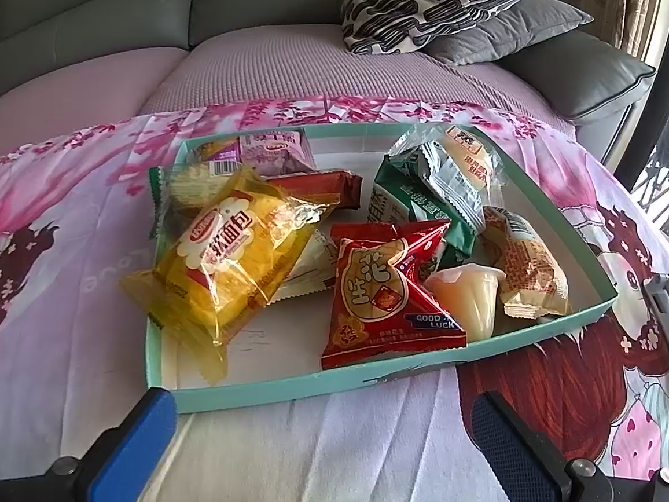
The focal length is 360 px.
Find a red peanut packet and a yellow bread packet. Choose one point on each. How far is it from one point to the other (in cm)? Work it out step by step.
Red peanut packet: pixel (383, 311), depth ~ 16.6 cm
Yellow bread packet: pixel (222, 271), depth ~ 15.8 cm
Difference across the image ~ 7.6 cm
Depth difference = 16.6 - 15.8 = 0.8 cm
Distance = sqrt(difference across the image**2 + depth difference**2) = sqrt(7.6**2 + 0.8**2) = 7.6 cm
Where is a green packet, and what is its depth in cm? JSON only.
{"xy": [399, 198], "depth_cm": 20.8}
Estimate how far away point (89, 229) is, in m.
0.251
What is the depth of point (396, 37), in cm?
50.0
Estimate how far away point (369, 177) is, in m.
0.293
